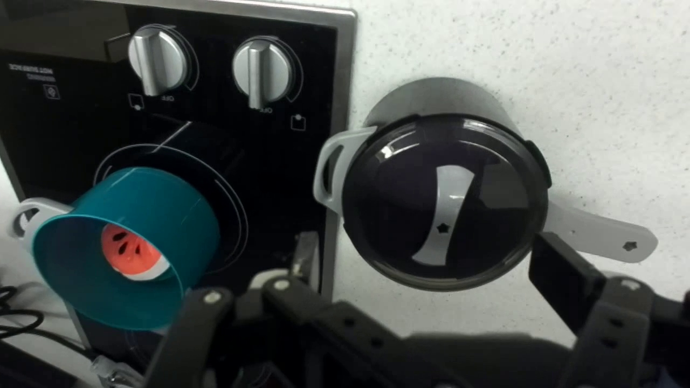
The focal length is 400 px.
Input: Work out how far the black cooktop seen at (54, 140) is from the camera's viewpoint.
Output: 32.8 cm
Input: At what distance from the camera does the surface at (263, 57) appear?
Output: 25.5 cm
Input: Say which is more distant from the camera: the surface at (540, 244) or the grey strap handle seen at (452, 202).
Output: The grey strap handle seen at (452, 202)
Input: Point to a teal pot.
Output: (156, 205)
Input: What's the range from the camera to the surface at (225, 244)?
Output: 36.7 cm
